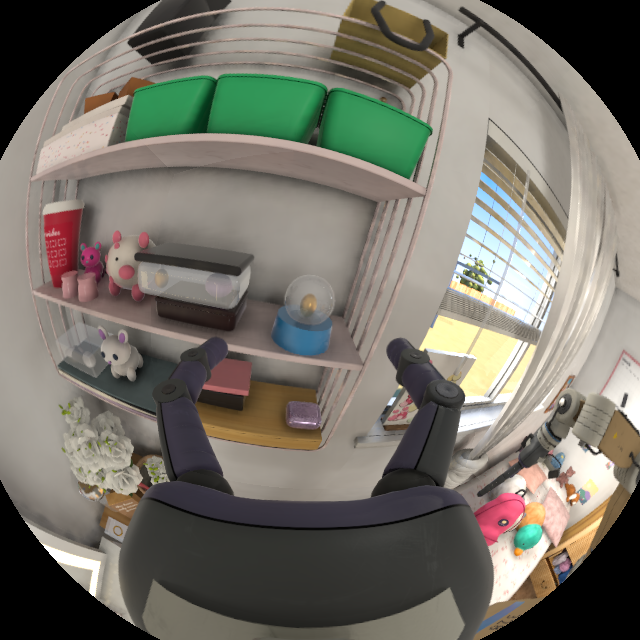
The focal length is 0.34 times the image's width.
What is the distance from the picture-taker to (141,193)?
23.1cm

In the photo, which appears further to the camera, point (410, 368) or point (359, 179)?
point (359, 179)

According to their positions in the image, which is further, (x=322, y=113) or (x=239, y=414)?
(x=239, y=414)

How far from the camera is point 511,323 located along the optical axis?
0.463 metres

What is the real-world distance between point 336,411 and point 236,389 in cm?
27.6

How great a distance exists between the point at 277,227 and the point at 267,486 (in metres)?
0.941

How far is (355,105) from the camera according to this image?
0.127 m

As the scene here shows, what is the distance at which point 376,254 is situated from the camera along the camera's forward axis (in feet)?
1.088

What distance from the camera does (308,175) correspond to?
9.08 inches

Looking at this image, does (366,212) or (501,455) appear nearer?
(366,212)

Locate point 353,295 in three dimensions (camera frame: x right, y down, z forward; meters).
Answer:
(0.057, -0.041, 0.360)

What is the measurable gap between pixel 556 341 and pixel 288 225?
81.5 cm

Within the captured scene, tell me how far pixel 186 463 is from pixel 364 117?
261mm

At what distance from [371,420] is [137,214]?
2.296ft

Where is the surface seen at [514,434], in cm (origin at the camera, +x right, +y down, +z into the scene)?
(144.8, 85.2, 97.0)

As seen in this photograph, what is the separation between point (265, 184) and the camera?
26.6 cm

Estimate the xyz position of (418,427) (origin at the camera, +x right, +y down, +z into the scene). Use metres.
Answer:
(0.035, 0.038, 0.064)

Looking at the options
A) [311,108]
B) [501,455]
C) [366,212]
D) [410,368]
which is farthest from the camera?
[501,455]

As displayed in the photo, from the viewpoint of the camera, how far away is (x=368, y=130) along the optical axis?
0.143 m

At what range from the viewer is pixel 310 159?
0.531ft

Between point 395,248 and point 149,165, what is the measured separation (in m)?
0.380

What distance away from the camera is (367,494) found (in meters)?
0.874

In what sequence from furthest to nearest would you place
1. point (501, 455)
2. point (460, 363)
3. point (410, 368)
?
point (501, 455) → point (460, 363) → point (410, 368)
